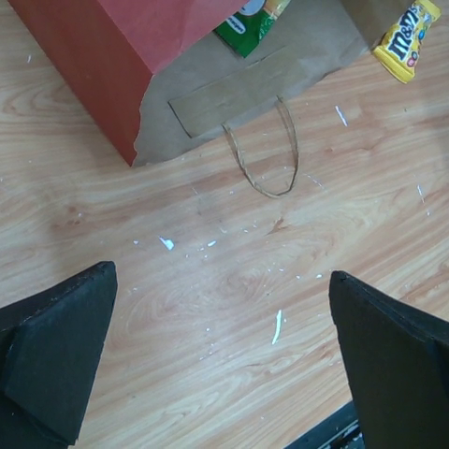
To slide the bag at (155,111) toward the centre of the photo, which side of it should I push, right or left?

Left.

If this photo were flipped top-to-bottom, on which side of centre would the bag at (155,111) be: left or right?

Left.

